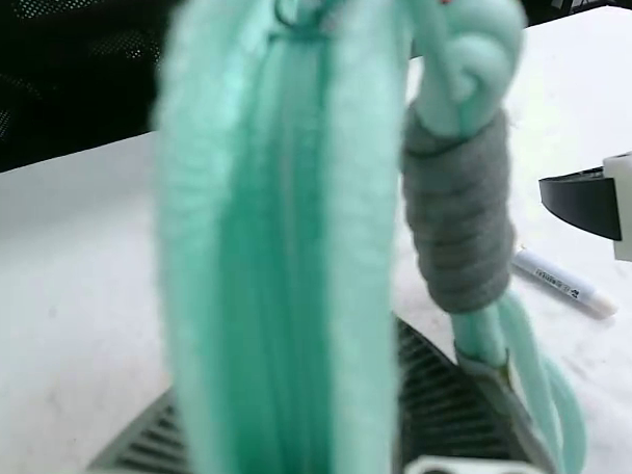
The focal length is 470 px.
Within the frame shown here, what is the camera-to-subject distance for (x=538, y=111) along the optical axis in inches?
18.67

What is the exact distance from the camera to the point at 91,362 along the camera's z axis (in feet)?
1.00

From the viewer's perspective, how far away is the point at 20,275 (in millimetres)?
361

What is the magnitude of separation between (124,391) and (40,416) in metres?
0.05

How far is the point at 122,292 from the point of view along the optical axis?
0.34 metres

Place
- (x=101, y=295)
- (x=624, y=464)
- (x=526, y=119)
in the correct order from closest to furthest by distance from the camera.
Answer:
1. (x=624, y=464)
2. (x=101, y=295)
3. (x=526, y=119)

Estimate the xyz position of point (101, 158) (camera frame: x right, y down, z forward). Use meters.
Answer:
(-0.209, -0.076, 0.457)

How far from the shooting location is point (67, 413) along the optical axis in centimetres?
28.2

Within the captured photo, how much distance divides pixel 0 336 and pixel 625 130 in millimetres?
545

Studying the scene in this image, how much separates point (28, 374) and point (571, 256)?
15.01 inches

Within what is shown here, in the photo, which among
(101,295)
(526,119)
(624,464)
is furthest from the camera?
(526,119)

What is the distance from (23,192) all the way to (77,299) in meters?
0.16

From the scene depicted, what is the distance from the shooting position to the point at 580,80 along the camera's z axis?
50.7 centimetres

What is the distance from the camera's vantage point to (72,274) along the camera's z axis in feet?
1.17

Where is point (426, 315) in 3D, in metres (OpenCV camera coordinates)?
(0.074, 0.053, 0.315)

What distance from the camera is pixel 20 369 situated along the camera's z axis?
1.002 ft

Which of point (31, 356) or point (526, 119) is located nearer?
point (31, 356)

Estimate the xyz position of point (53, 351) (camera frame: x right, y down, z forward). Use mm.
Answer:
(-175, 77, 312)

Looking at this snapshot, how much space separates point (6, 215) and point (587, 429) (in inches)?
18.38

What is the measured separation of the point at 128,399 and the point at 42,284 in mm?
132

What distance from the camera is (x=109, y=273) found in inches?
13.90

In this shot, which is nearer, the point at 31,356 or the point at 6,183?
the point at 31,356

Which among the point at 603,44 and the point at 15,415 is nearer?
the point at 15,415
